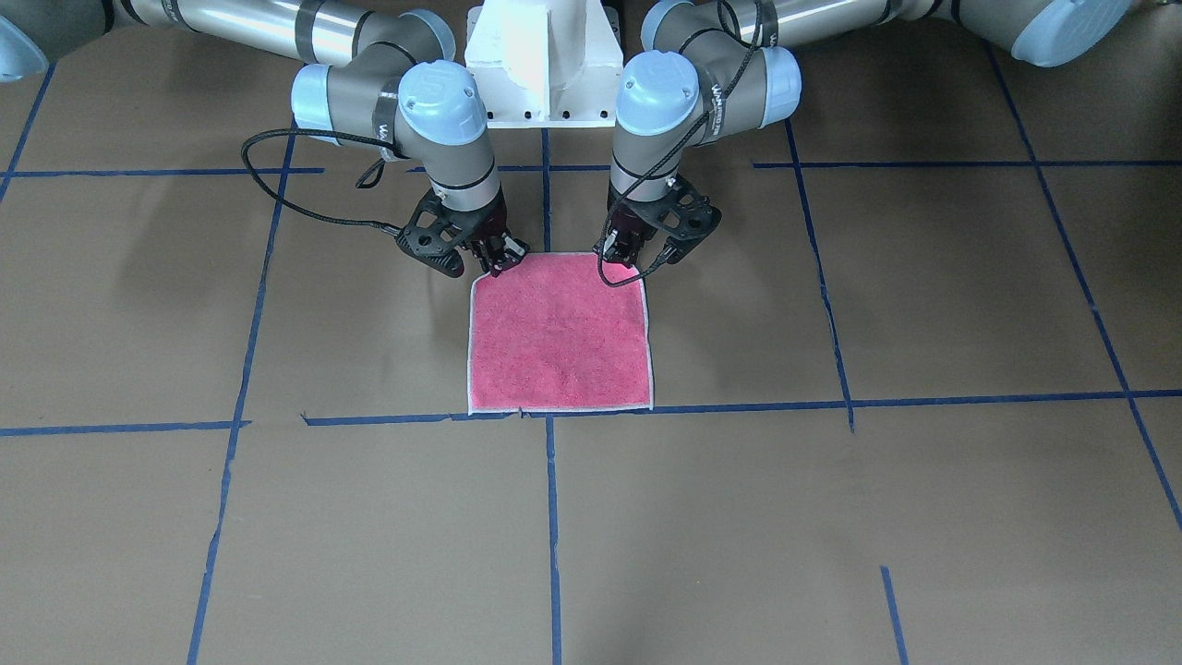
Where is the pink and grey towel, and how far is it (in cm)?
(547, 332), 88.4 cm
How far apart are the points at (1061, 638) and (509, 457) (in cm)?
68.6
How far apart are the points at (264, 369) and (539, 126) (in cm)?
54.4
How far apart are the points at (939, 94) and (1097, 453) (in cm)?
62.1
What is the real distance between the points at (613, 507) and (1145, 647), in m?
0.642
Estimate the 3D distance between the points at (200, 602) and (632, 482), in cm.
51.3
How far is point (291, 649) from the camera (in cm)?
70.7
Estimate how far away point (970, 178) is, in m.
1.024
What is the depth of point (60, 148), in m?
0.968
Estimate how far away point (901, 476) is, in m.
0.817
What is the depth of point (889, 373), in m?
0.879
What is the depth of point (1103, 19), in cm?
69.5
